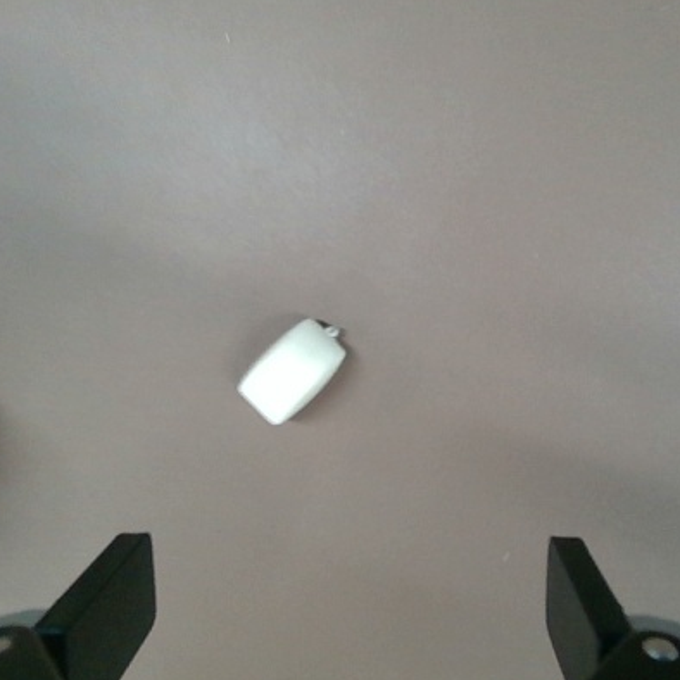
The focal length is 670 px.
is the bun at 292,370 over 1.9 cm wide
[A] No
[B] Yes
B
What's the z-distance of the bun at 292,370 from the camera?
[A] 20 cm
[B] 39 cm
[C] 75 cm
B
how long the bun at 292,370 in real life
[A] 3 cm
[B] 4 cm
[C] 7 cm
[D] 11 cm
C
